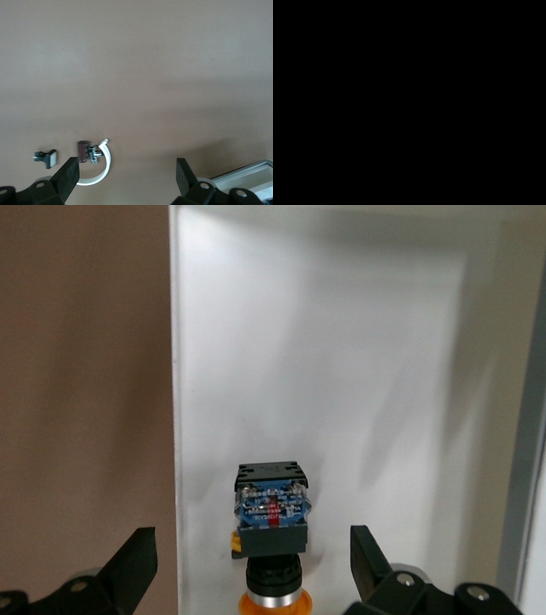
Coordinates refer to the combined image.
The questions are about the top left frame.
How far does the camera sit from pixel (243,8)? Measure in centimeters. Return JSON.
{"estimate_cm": 44}
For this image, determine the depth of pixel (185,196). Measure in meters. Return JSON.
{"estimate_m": 0.09}
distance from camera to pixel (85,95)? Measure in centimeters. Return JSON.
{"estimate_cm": 48}
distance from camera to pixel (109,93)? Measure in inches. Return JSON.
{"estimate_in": 19}
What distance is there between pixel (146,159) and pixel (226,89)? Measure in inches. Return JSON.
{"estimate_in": 13}
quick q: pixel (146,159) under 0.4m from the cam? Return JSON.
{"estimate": false}
